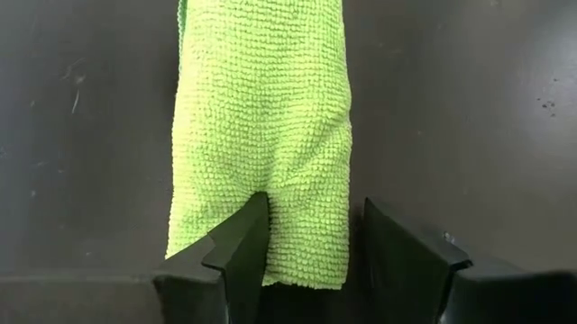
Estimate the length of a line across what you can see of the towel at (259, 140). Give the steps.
Physical span: about 6.1 cm
Edges: (172, 136), (351, 145)
Span in pixels = sqrt((351 - 172)^2 + (145 - 136)^2) = 179 px
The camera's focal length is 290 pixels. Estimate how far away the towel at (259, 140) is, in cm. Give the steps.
Distance = focal length * physical span / span in pixels = 290 * 6.1 / 179 = 9.9 cm
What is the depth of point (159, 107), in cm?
12.2
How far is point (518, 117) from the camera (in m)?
0.125
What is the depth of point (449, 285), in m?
0.059
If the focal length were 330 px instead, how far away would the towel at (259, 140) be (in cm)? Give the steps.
Distance = focal length * physical span / span in pixels = 330 * 6.1 / 179 = 11.2 cm
